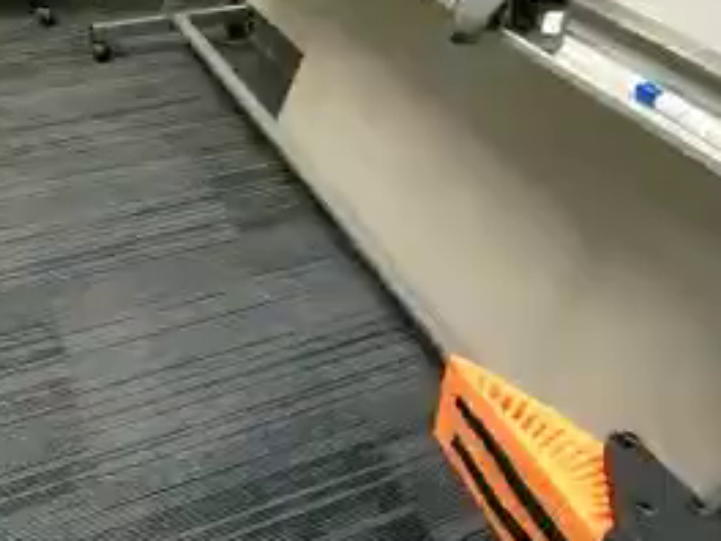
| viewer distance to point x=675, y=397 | 97.8 centimetres. |
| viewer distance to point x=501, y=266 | 117.4 centimetres. |
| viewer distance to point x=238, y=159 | 166.0 centimetres. |
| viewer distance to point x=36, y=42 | 194.2 centimetres. |
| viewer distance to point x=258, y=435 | 110.9 centimetres. |
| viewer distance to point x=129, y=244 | 136.2 centimetres. |
